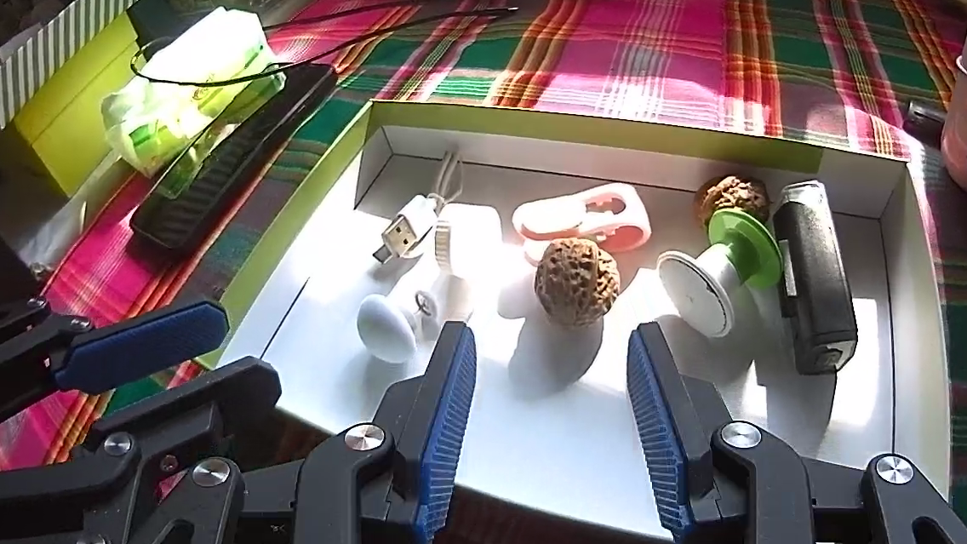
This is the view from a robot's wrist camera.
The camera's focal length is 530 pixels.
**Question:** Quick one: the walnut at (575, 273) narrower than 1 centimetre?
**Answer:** no

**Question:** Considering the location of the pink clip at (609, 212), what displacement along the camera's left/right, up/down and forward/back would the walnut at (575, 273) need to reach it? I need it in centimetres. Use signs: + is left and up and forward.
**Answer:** (-1.3, +2.0, +2.3)

